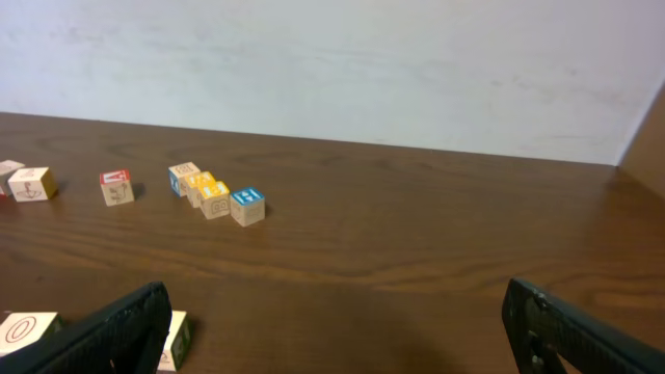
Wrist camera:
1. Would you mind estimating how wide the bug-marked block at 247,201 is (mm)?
40 millimetres.
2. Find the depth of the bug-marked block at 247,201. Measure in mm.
377 millimetres.
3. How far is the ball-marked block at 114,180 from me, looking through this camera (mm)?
390 millimetres.
